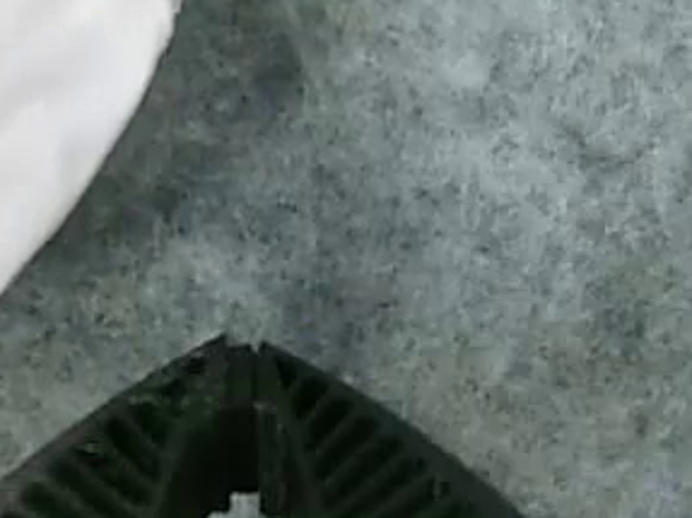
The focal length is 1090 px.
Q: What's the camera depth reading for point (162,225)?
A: 138 mm
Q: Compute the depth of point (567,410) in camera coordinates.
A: 138 mm
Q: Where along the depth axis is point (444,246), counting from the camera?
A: 138 mm
